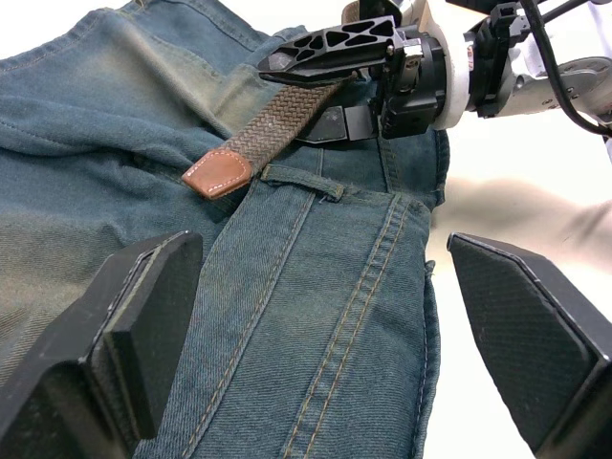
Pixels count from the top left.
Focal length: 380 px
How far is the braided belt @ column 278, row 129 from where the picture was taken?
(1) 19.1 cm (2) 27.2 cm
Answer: 2
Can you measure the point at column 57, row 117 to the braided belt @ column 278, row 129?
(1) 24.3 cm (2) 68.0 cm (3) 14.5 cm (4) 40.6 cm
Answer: 3
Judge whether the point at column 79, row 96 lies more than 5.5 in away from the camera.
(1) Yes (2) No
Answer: 1
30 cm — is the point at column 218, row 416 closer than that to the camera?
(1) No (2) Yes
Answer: 2
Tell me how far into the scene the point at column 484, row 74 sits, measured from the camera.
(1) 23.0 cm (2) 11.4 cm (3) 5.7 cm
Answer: 1
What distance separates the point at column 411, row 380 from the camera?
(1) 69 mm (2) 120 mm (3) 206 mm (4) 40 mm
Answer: 3
